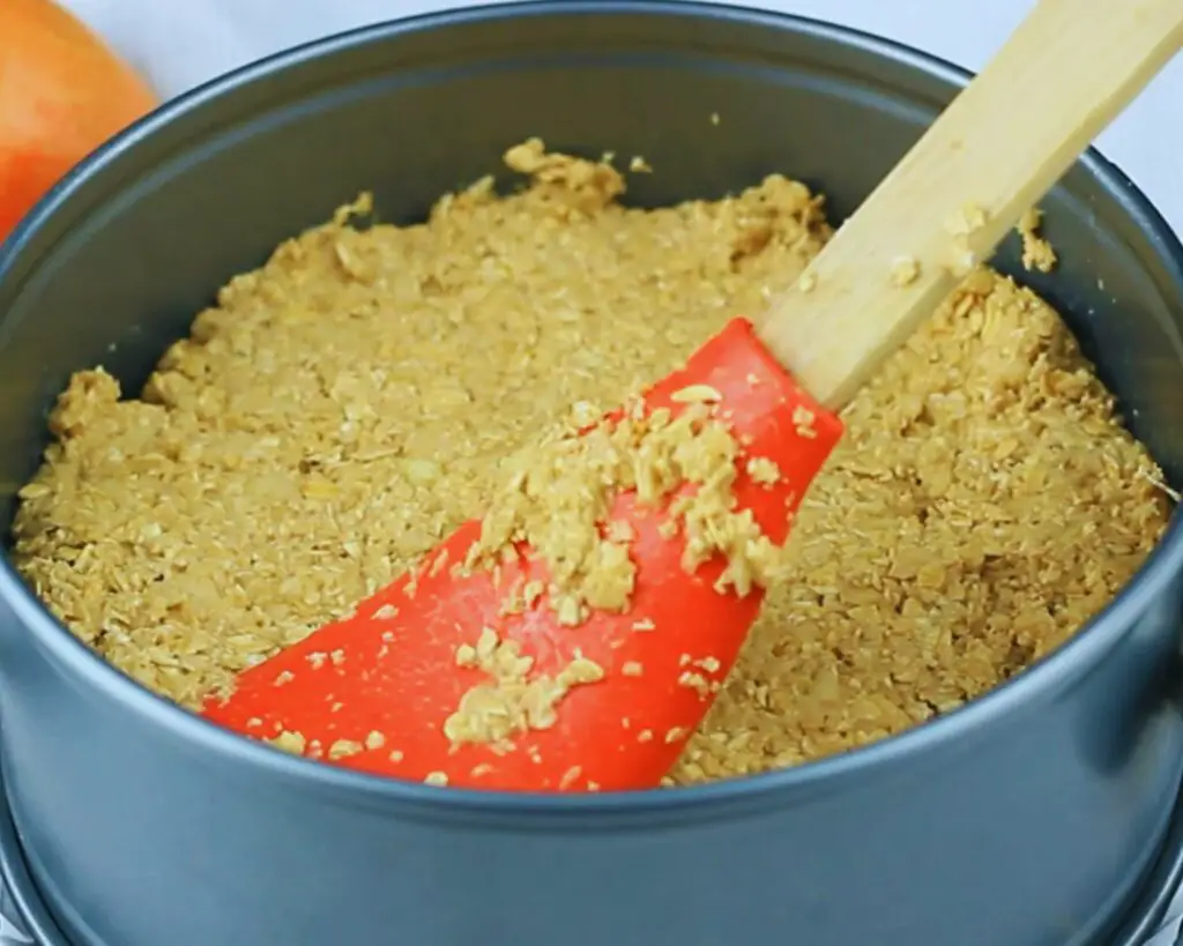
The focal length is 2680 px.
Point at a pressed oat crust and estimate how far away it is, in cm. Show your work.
Position in the image: (503, 357)
Edges: (56, 432), (1157, 482)
Apparent size = sqrt((1157 - 56)^2 + (482 - 432)^2) = 1102 px
True size: about 19.5 cm
Distance = focal length * true size / apparent size = 2680 * 19.5 / 1102 = 47.4 cm
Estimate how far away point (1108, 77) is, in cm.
38.1
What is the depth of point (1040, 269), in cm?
48.8
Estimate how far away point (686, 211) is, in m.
0.527
